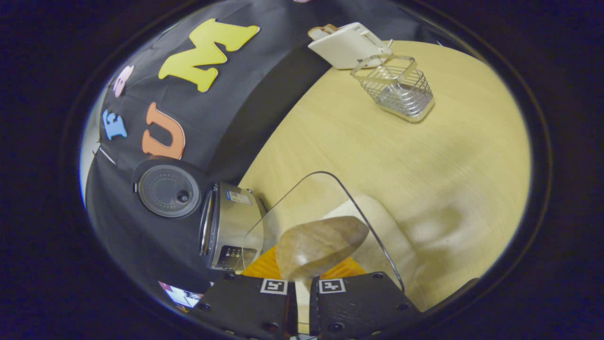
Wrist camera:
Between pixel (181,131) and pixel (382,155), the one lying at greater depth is pixel (181,131).
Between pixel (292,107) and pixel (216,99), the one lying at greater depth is pixel (292,107).
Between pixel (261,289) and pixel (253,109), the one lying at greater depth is pixel (253,109).
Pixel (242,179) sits 72.1 centimeters from the camera.
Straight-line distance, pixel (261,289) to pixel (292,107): 64.7 centimeters.
